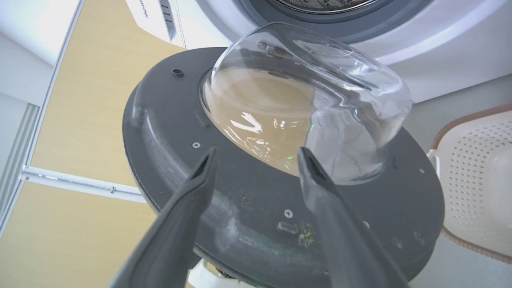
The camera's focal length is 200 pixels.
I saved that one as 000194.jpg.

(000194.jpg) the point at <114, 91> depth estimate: 82.3 cm.
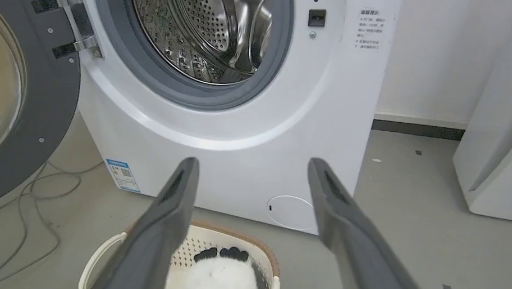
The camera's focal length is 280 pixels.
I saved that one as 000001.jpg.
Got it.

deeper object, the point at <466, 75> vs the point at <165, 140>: The point at <466, 75>.
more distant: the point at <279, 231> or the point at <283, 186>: The point at <279, 231>.
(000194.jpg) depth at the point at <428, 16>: 31.4 cm.
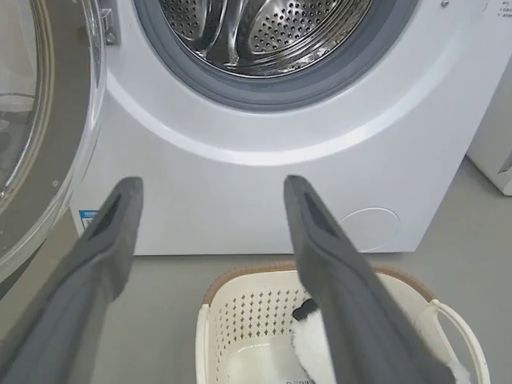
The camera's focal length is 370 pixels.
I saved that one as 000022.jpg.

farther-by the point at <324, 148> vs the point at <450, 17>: 9.5 cm.
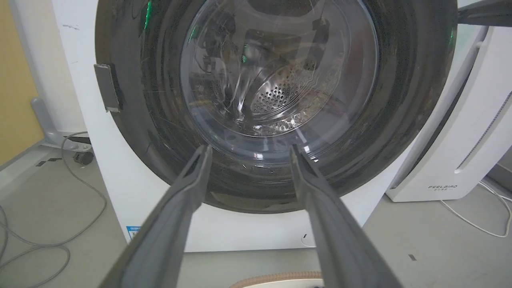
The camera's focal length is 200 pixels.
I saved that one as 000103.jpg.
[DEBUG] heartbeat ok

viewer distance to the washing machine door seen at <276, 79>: 34.4 cm.
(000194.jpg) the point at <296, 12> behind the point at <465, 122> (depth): 11.7 cm.
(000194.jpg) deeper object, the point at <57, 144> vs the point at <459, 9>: The point at <57, 144>.
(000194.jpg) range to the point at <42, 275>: 74.7 cm.
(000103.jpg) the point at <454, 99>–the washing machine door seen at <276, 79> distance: 60.1 cm.
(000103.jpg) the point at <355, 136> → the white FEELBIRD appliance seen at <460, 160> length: 63.7 cm.
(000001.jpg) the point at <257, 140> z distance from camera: 51.2 cm.
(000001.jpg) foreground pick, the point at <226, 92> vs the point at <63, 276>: The point at <226, 92>.
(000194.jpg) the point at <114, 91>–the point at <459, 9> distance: 106.3 cm.
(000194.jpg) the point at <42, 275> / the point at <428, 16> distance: 146.1 cm.
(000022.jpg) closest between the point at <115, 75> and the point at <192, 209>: The point at <115, 75>.
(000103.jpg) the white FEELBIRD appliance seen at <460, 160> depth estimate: 64.6 cm.
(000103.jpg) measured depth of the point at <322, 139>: 37.7 cm.
